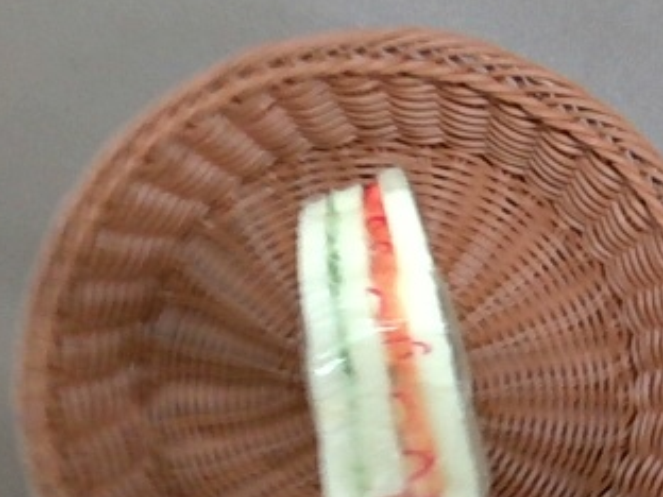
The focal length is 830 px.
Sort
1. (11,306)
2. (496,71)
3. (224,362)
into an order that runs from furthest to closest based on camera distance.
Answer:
(11,306) > (224,362) > (496,71)

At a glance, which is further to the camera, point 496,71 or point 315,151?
point 315,151

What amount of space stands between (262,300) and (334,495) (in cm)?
12.9

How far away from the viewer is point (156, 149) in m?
0.33

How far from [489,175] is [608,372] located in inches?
3.99

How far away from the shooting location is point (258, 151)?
0.36 meters

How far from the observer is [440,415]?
26.3 centimetres

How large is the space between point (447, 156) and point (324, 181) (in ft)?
0.18

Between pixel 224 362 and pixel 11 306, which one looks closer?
pixel 224 362

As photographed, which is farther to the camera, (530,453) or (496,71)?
(530,453)

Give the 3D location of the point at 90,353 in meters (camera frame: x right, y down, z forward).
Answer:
(-0.101, 0.045, 0.359)

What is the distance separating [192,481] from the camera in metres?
0.38

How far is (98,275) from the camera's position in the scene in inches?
13.88

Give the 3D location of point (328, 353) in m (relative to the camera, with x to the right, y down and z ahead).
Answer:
(-0.001, 0.037, 0.287)

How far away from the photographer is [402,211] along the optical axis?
1.051ft

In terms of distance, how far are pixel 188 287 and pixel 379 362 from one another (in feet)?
0.42

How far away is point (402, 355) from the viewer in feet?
0.91

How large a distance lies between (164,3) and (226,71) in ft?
0.26

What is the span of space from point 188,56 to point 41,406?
162mm

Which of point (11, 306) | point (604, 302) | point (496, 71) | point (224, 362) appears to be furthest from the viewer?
point (11, 306)

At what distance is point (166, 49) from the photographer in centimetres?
38.4

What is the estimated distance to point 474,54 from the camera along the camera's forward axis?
31.1cm

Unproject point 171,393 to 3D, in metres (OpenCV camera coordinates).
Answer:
(-0.071, 0.066, 0.377)
